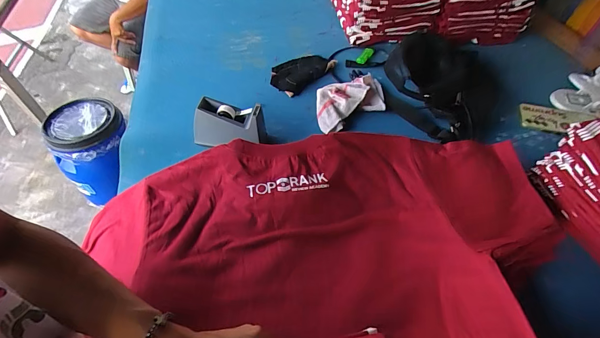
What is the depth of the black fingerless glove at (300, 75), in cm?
82.3
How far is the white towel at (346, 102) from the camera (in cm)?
73.2
